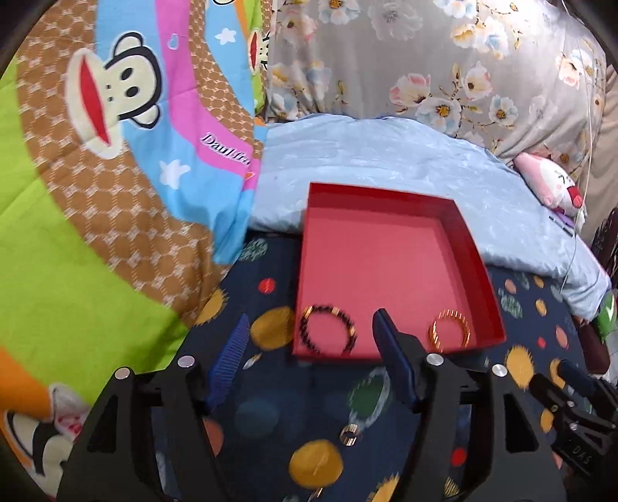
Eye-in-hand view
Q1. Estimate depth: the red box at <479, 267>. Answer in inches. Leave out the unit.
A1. 10.2

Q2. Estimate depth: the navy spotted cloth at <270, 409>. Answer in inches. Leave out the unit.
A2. 7.2

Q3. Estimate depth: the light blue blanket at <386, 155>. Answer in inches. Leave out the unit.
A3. 25.6

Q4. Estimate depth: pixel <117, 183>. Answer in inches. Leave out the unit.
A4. 8.4

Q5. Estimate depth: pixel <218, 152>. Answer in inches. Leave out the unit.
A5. 16.1

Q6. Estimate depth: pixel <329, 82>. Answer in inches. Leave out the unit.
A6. 32.9

